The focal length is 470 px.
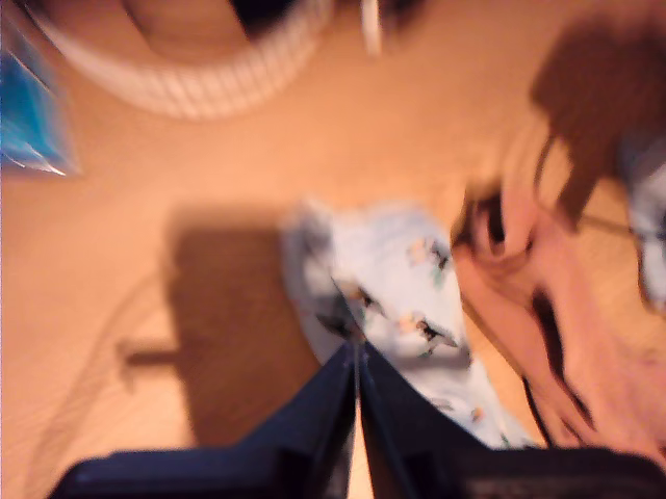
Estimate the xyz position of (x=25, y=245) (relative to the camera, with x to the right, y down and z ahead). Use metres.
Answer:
(-0.177, -0.005, 0.266)

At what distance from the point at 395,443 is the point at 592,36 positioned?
0.363 metres

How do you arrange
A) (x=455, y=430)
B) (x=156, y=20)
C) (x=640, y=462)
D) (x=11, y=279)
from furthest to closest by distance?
(x=156, y=20) > (x=11, y=279) > (x=455, y=430) > (x=640, y=462)

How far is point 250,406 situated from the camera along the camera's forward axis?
26.1 centimetres

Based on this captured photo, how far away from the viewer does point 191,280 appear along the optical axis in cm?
27.3

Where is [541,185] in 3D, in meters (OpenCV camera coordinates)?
(0.132, -0.046, 0.310)

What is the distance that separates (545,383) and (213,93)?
0.269m

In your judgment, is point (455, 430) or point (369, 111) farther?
point (369, 111)

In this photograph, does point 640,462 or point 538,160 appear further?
point 538,160

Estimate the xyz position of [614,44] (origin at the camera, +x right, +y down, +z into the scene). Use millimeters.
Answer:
(197, -152, 339)

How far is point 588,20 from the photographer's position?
34.1 cm

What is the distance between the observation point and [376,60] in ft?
1.036

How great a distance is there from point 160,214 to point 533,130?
0.808ft

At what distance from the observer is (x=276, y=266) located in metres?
0.280

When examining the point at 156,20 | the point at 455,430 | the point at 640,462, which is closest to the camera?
the point at 640,462

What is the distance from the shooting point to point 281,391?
0.870 ft

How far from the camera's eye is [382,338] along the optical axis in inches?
10.13

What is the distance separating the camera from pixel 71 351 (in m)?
0.257

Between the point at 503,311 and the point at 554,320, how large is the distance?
3.1 centimetres

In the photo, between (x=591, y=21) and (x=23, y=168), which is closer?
(x=23, y=168)

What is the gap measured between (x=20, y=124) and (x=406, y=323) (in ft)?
0.796

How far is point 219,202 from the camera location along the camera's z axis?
0.284 m

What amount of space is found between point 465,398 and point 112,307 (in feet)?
0.662
